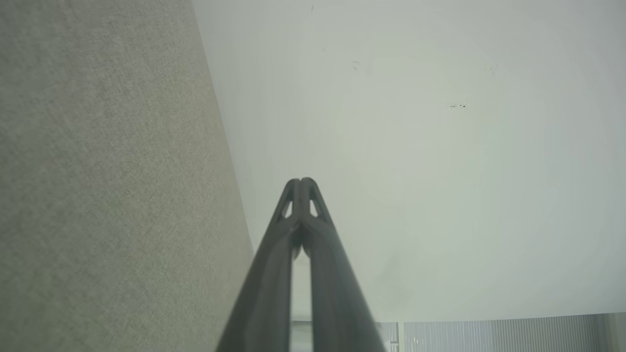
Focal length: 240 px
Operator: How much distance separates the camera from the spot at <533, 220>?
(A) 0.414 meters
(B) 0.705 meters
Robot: B
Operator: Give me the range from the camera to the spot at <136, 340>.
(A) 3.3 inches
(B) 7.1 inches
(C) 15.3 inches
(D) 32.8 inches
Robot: B
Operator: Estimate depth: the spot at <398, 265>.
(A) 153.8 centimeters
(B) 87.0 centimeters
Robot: B
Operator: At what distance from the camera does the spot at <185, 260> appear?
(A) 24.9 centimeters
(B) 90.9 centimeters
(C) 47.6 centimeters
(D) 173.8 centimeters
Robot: A
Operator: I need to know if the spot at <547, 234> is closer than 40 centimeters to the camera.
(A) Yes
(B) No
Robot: B
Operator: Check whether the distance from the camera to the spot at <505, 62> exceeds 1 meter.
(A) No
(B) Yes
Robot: A
